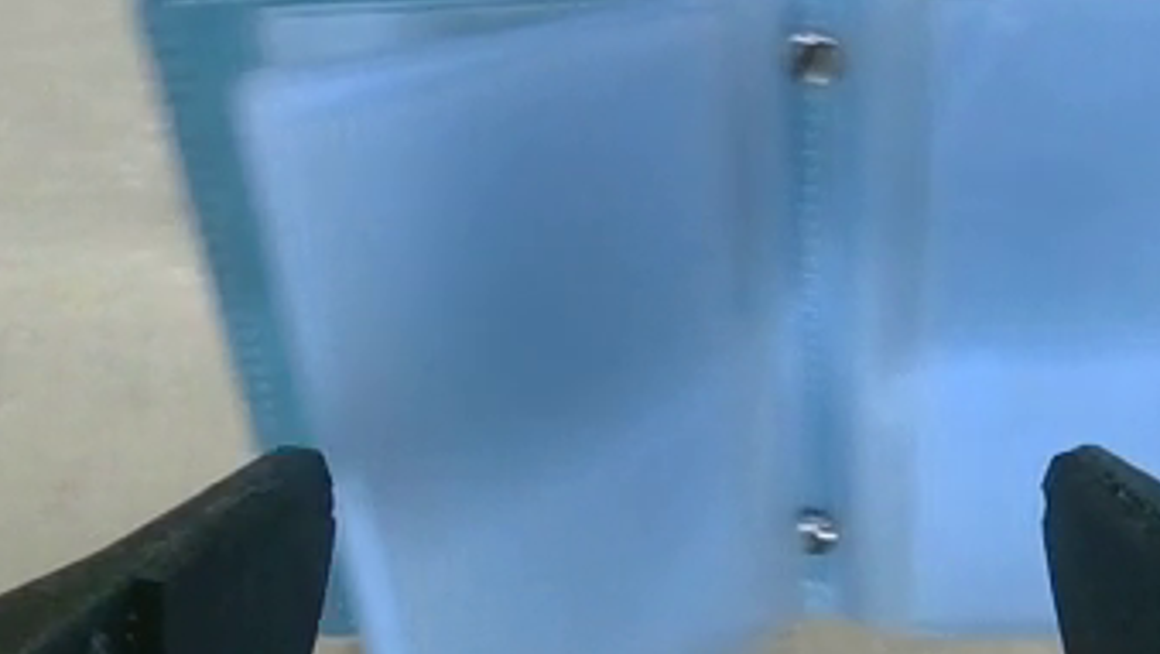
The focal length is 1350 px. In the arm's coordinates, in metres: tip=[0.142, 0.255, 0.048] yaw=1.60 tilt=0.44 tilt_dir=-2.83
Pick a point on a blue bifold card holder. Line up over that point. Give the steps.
Blue bifold card holder: at (686, 282)
Where the gripper would land: (720, 348)
Gap right in the image ~ -0.004 m
Gap up in the image ~ 0.010 m
Image right, in the arm's axes = (cos(yaw), sin(yaw)) = (cos(1.60), sin(1.60)) = (-0.029, 1.000)
Image up, in the arm's axes = (-sin(yaw), cos(yaw)) = (-1.000, -0.029)
Move = gap right * image right + gap up * image up = -0.004 * (-0.029, 1.000) + 0.010 * (-1.000, -0.029) = (-0.010, -0.004) m
Goal = tip + move = (0.142, 0.255) + (-0.010, -0.004) = (0.132, 0.251) m
Distance to move = sqrt((-0.010)**2 + (-0.004)**2) = 0.011 m
Already lined up (within 0.02 m)? 0.011 < 0.02, so yes
